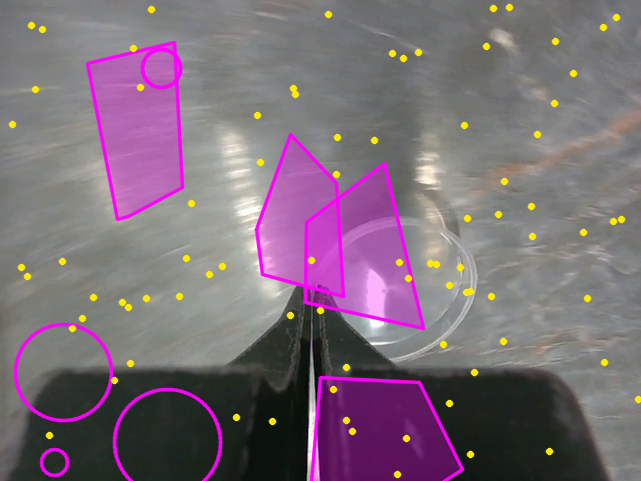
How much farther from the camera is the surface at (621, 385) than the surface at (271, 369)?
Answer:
~0.110 m
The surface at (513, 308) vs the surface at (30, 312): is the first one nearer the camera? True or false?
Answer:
true
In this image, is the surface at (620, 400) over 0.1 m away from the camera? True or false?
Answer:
true
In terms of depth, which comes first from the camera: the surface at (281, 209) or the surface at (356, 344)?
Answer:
the surface at (356, 344)
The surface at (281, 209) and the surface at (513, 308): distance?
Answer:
~0.115 m
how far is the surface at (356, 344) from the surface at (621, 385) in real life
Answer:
~0.172 m
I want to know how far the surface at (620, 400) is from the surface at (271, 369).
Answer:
~0.199 m
